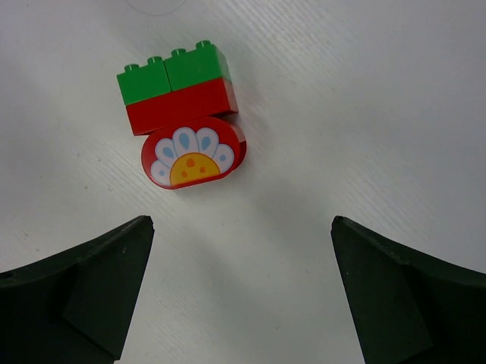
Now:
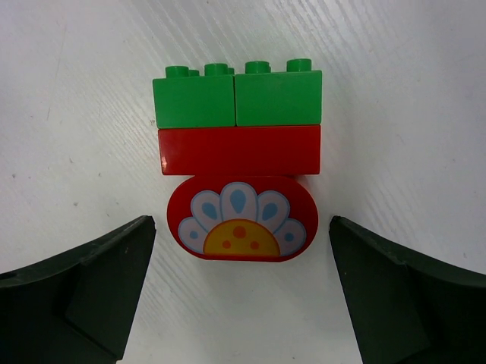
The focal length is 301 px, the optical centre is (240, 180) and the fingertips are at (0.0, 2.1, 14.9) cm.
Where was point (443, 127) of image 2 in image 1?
[320, 66]
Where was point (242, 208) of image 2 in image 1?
[188, 145]
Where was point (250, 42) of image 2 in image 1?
[179, 43]
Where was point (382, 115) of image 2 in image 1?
[276, 70]
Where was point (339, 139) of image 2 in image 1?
[251, 92]
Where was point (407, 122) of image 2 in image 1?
[294, 70]
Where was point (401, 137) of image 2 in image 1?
[294, 81]
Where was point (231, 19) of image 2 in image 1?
[164, 34]
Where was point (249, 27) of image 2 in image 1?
[177, 35]
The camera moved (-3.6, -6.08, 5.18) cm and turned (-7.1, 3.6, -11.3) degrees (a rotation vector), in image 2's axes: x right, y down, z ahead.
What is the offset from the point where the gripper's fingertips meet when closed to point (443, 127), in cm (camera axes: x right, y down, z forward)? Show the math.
In image 1: (320, 66)
Lens distortion: small
Corrected for the turn = (320, 66) rotated by (7.1, -3.6, 11.3) degrees = (329, 41)
Disparity in x = 329 - 443 = -114 px
Pixels from centre = 329 - 240 = 89 px
Depth = (focal length × move right - pixels from centre × move ahead) / disparity = (301 × (-3.6) - 89 × 5.18) / (-114) = (-1083.6 - 461.02) / (-114) = -1544.62 / (-114) = 13.5 cm
Right of the camera ≈ 9.2 cm
Down from the camera ≈ -2.5 cm
From the fingertips = (right, down, depth) - fingertips = (9.2, -2.5, 13.5) - (0.0, 2.1, 14.9) = (9.2, -4.6, -1.4) cm
Between the fingers? no
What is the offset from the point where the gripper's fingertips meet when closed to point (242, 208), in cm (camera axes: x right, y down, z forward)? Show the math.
In image 1: (188, 145)
Lens distortion: small
Corrected for the turn = (188, 145) rotated by (7.1, -3.6, 11.3) degrees = (179, 94)
Disparity in y = 94 - 208 = -114 px
Pixels from centre = 94 - 180 = -86 px
Depth = (focal length × move down - pixels from centre × move ahead) / disparity = (301 × (-6.08) - (-86) × 5.18) / (-114) = (-1830.08 - (-445.48)) / (-114) = -1384.6 / (-114) = 12.1 cm
Right of the camera = (x - centre x) × depth / focal length = (242 - 240) × 12.1 / 301 = 0.1 cm
Down from the camera = (y - centre y) × depth / focal length = (208 - 180) × 12.1 / 301 = 1.1 cm
From the fingertips = (right, down, depth) - fingertips = (0.1, 1.1, 12.1) - (0.0, 2.1, 14.9) = (0.1, -1.0, -2.8) cm
Between the fingers? no
